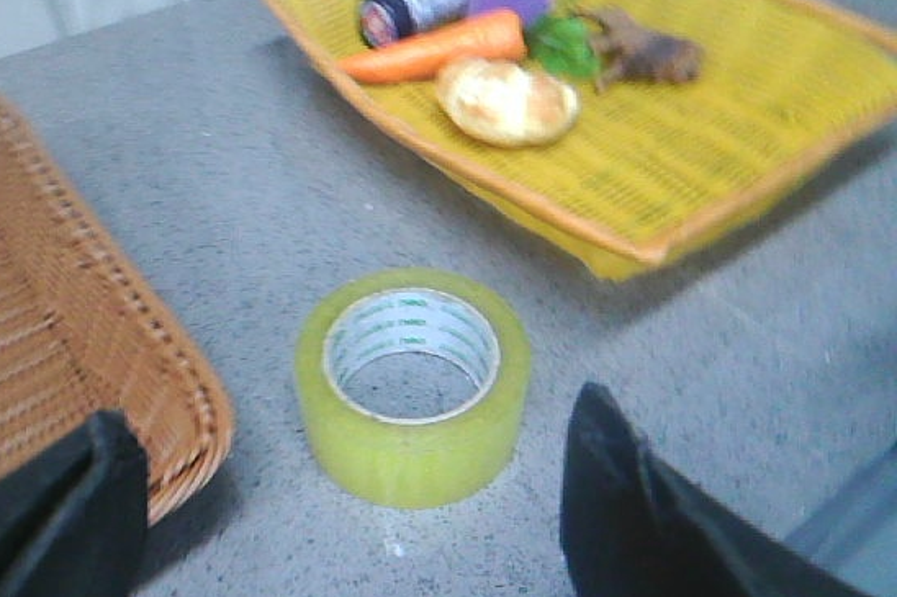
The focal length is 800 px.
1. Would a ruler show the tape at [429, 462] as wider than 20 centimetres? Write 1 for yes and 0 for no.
0
